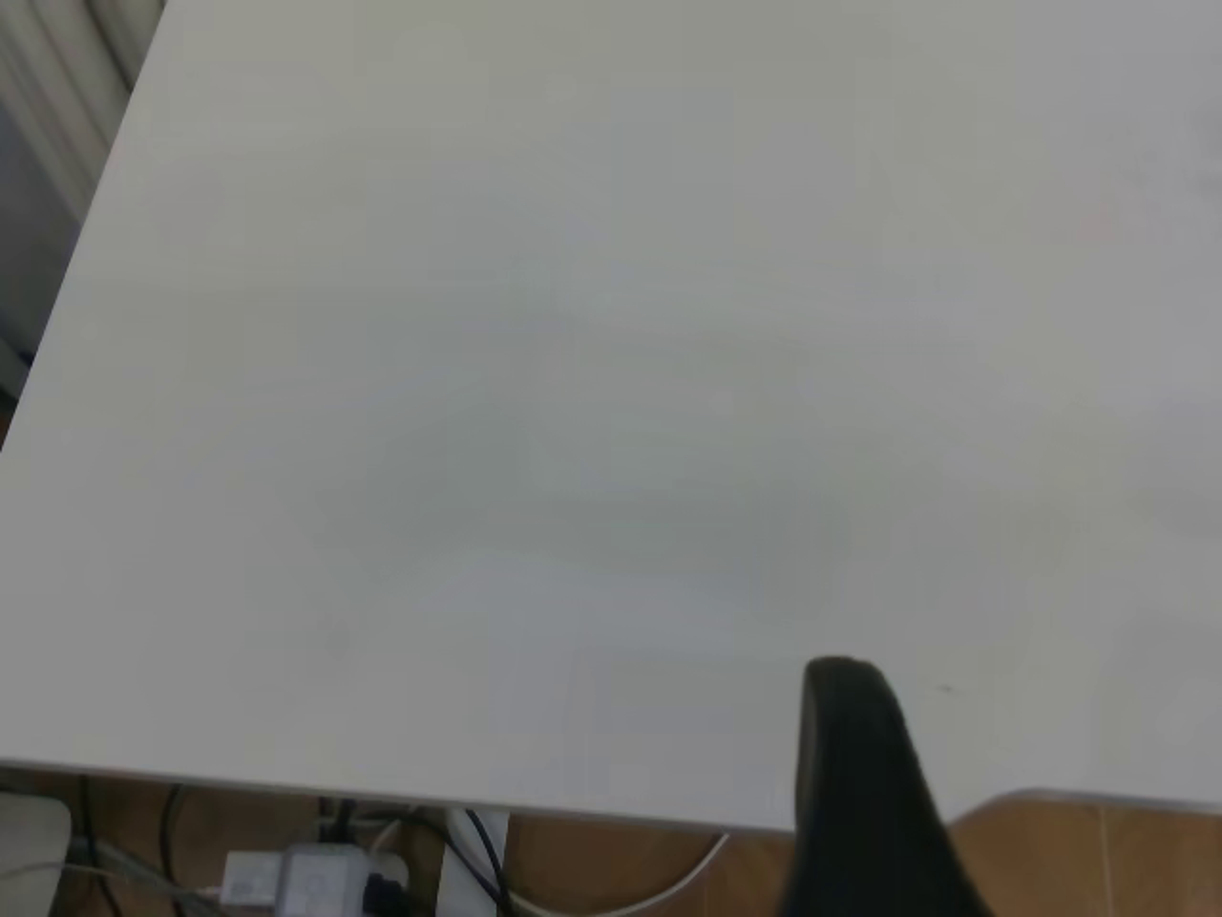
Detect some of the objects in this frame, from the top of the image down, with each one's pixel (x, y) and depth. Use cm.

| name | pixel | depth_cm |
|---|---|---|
| white curtain | [69, 69] | 71.3 |
| black cable | [172, 803] | 151.3 |
| black cable | [338, 833] | 142.8 |
| white power adapter | [306, 879] | 133.7 |

